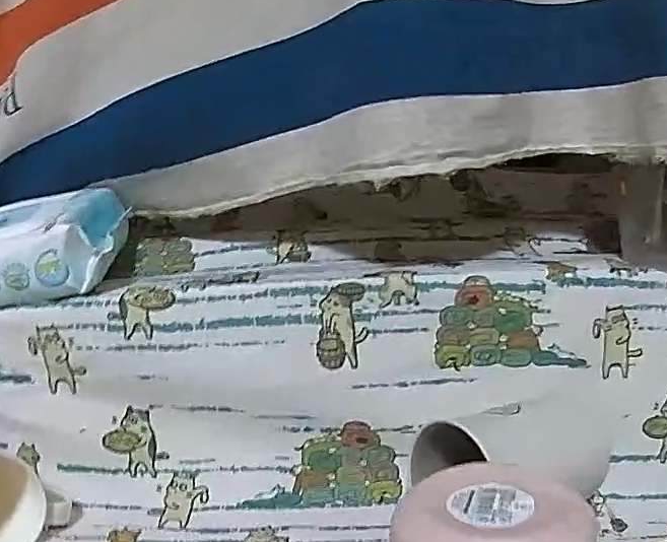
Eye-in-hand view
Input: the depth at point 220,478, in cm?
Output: Close to 41.0 centimeters.
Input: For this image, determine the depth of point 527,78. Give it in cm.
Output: Maybe 39.8 centimeters.
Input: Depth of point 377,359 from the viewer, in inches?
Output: That's 15.9 inches.
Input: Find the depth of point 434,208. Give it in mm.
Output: 546 millimeters.
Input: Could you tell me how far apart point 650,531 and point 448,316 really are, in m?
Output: It's about 0.207 meters.
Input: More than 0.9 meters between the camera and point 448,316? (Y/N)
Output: N
